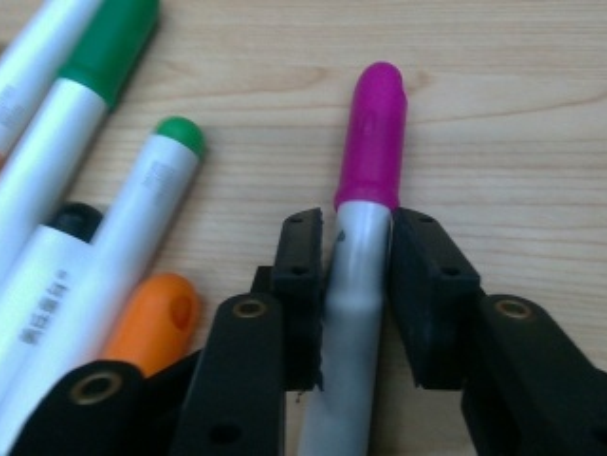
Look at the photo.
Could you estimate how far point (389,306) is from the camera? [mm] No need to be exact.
93
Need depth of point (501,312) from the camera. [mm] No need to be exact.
67
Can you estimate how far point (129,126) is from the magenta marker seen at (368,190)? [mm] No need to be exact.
84
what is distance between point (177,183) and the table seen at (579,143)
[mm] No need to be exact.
120
